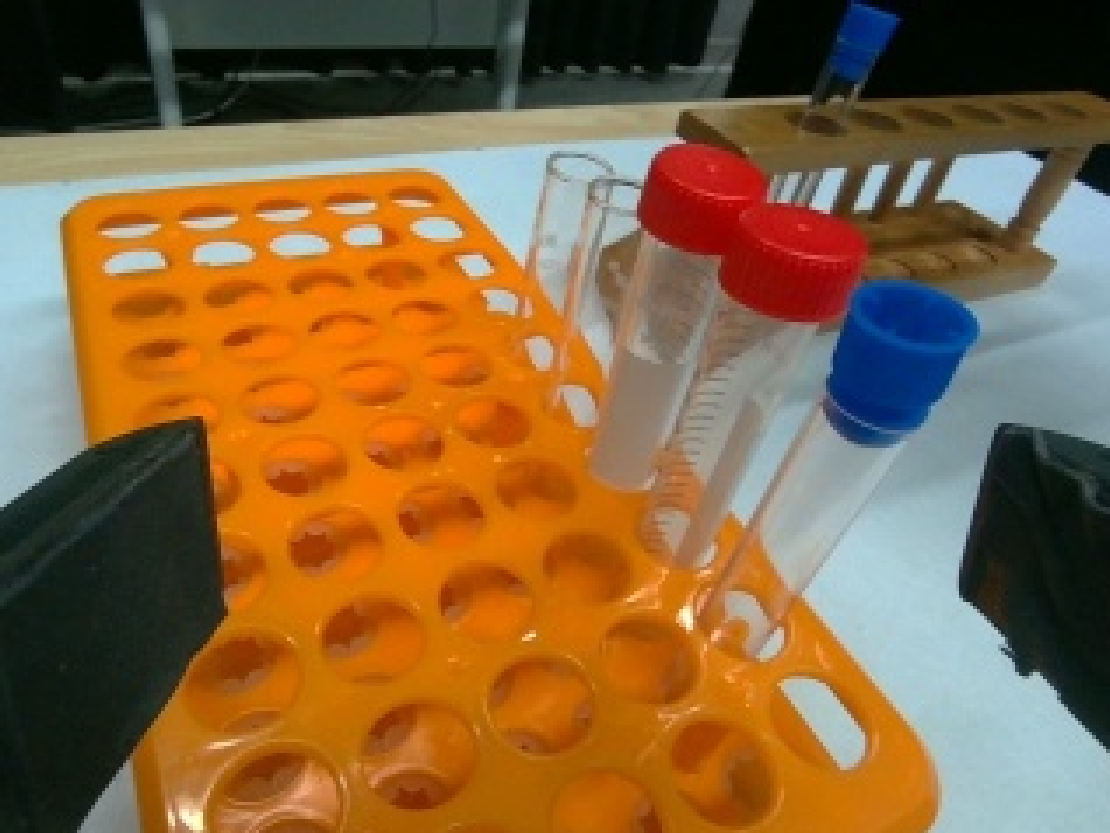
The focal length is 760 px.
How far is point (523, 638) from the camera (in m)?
0.140
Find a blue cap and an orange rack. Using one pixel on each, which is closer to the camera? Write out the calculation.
Blue cap: at (908, 337), depth ≈ 10.2 cm
Orange rack: at (453, 680), depth ≈ 13.2 cm
Comparison: 10.2 < 13.2
Closer: blue cap
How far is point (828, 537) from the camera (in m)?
0.126
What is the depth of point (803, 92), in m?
1.370
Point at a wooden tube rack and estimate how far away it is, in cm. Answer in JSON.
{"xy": [936, 243], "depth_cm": 37.4}
